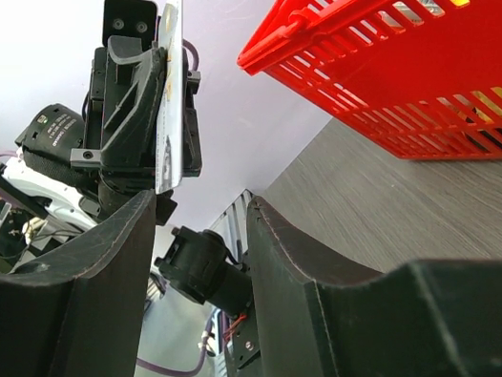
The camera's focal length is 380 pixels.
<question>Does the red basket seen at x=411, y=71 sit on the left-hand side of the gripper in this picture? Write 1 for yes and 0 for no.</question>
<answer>0</answer>
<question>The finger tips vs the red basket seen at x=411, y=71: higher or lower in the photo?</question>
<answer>Lower.</answer>
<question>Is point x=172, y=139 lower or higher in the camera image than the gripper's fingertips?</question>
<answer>Higher.</answer>
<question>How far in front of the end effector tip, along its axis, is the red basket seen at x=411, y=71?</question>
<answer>0.16 m.</answer>
